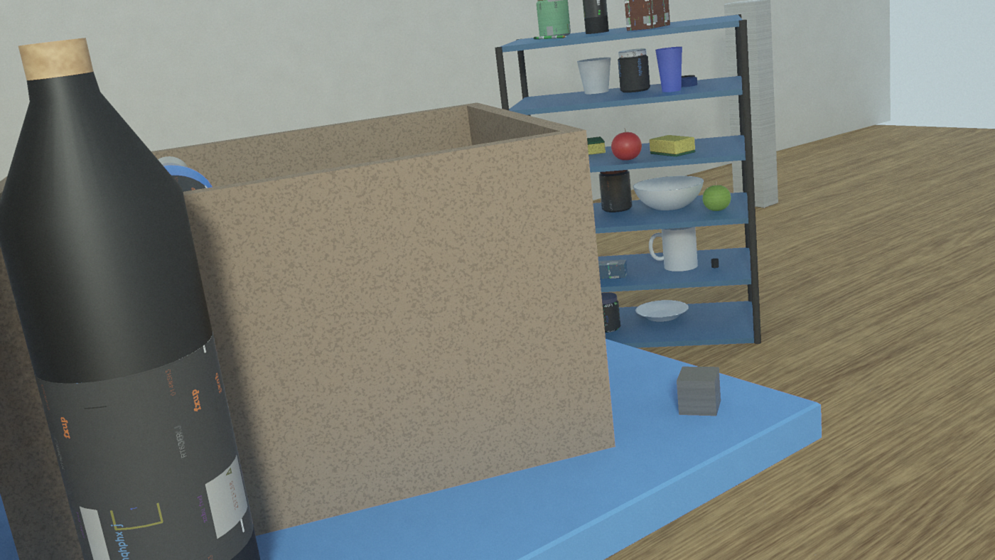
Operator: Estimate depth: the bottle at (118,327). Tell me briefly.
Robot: The bottle at (118,327) sits 460 millimeters from the camera.
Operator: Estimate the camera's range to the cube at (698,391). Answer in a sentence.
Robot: The camera sees the cube at (698,391) at a depth of 703 millimeters.
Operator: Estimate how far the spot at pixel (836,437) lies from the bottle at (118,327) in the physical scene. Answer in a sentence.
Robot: Going straight from the bottle at (118,327) to the spot at pixel (836,437) covers 1744 millimeters.
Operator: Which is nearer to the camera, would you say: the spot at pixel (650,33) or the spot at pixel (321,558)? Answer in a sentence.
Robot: When the spot at pixel (650,33) and the spot at pixel (321,558) are compared by distance to the camera, the closer is the spot at pixel (321,558).
